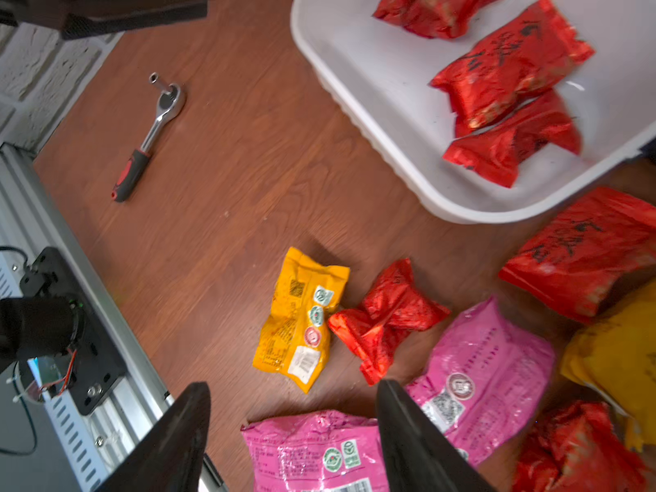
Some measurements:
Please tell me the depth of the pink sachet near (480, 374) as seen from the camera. Approximately 19.5 cm.
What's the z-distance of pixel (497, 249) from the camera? Around 23.6 cm.
